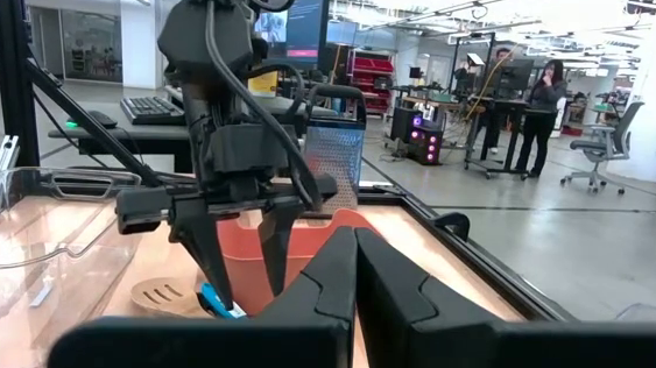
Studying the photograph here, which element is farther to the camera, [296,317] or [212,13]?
[212,13]

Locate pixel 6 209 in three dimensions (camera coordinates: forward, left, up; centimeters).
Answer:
(59.6, 51.7, -4.0)

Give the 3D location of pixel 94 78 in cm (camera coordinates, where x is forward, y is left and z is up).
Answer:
(478.3, 300.4, 136.0)

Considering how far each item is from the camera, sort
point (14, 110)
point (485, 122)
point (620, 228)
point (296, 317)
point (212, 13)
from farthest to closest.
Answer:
point (485, 122), point (620, 228), point (14, 110), point (212, 13), point (296, 317)

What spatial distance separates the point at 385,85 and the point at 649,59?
3460 mm

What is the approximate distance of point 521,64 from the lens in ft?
13.587

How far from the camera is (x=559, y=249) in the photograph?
2.870 meters

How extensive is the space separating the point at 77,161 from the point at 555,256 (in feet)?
9.697

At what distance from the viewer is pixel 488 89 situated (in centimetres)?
436.3

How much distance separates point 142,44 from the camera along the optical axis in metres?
4.813

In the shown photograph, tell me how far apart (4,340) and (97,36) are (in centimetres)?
544.2

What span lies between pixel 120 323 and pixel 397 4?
5.737 meters

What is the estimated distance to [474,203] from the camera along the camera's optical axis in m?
3.700

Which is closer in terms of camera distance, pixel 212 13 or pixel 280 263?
pixel 212 13

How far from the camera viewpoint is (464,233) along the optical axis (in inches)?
28.25

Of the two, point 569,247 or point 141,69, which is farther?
point 141,69

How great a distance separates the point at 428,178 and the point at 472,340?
4503mm

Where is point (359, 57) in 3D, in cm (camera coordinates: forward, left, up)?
(524.2, -43.4, 175.0)

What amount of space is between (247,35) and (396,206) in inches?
24.18

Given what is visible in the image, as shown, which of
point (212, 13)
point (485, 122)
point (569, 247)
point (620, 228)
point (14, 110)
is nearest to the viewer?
point (212, 13)

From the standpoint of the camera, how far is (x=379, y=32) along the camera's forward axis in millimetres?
5308

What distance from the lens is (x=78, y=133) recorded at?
769mm

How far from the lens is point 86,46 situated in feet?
15.298
